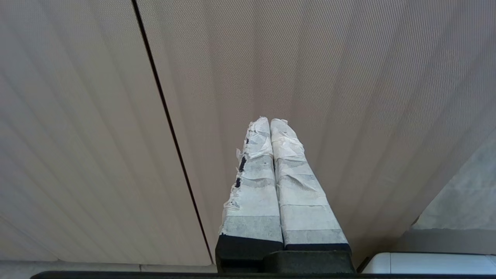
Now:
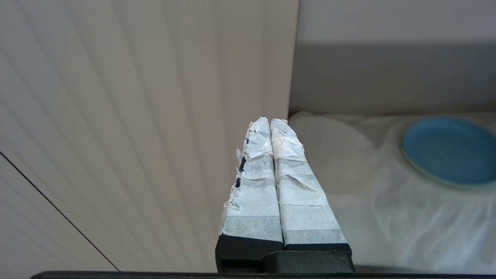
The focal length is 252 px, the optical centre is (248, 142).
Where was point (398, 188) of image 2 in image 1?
out of view
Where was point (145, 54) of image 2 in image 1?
out of view
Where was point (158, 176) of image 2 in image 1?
[363, 77]
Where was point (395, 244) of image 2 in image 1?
out of view
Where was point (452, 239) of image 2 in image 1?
out of view
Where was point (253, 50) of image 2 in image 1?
out of view
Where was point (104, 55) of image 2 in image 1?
out of view
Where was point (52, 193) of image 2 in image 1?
[190, 115]
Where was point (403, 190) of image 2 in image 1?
out of view
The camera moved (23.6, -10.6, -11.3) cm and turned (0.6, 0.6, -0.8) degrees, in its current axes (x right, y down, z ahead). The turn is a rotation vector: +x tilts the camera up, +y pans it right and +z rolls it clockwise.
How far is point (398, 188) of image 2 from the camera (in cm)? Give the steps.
Match in image 1: out of view, so can't triangulate
Estimated depth ≈ 47.6 cm
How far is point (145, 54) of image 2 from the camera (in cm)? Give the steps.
Match in image 1: out of view, so can't triangulate
Estimated depth ≈ 22.2 cm
